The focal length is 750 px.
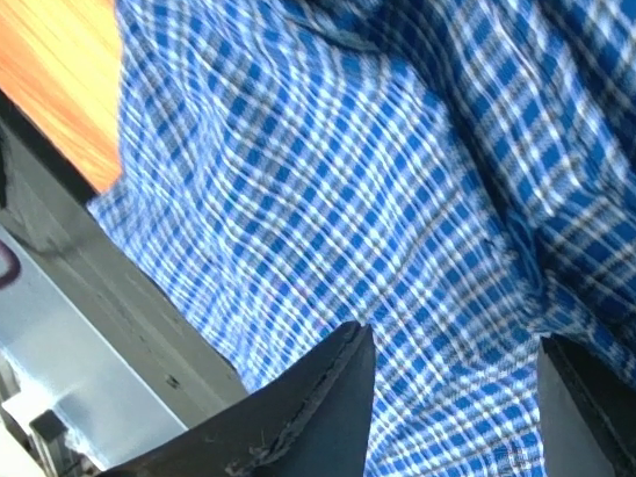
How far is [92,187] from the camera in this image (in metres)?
0.35

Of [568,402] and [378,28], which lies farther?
[378,28]

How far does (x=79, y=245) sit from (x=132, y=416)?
0.18m

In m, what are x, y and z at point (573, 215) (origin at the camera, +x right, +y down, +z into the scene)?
(0.040, -0.004, 0.113)

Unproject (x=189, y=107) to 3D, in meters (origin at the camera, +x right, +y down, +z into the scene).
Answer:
(-0.031, -0.033, 0.197)

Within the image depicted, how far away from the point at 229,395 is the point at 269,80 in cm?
22.9

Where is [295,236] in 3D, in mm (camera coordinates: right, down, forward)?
(-5, 0, 182)

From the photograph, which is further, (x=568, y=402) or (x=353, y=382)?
(x=353, y=382)

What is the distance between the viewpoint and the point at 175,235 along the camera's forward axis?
236 mm

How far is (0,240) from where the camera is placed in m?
0.51

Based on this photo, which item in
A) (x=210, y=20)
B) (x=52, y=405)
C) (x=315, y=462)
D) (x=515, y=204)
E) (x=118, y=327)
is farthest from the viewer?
(x=52, y=405)

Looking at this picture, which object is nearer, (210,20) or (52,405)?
(210,20)

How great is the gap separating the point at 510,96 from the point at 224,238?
0.11 m

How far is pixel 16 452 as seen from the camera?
3.378 ft

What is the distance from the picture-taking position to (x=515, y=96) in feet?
0.37

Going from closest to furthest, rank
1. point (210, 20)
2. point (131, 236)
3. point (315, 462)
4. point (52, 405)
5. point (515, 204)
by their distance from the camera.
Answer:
point (315, 462) < point (515, 204) < point (210, 20) < point (131, 236) < point (52, 405)

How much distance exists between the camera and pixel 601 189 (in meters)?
0.11

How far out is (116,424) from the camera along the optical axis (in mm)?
602

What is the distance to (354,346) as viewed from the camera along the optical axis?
0.13 meters

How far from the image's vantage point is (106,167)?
313mm

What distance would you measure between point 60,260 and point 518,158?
35.0 centimetres

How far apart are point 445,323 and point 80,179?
24.2 cm

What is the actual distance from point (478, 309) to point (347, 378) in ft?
0.11
